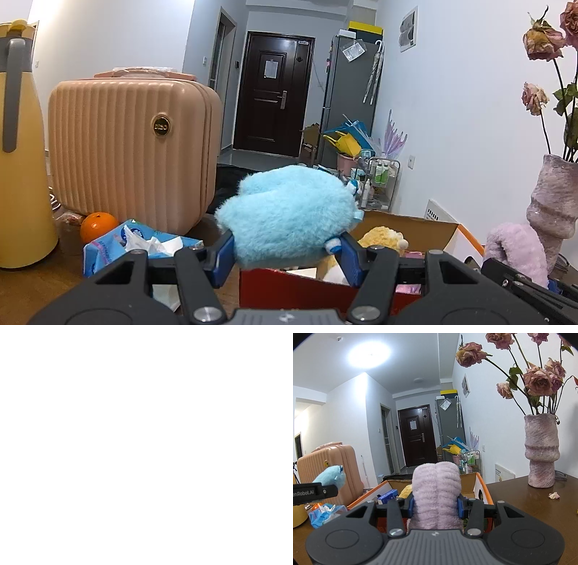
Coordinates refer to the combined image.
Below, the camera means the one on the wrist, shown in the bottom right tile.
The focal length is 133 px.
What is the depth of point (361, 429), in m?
2.403
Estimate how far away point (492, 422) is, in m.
1.244
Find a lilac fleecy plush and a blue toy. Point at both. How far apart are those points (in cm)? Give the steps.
Lilac fleecy plush: pixel (436, 493), depth ≈ 11.0 cm
Blue toy: pixel (331, 476), depth ≈ 15.9 cm
Offset across the image ≈ 16.4 cm
Depth offset = 15.9 − 11.0 = 4.9 cm
Distance = √(offset across the image² + depth offset²) = √(16.4² + 4.9²) = 17.1 cm
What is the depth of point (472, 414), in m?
1.960
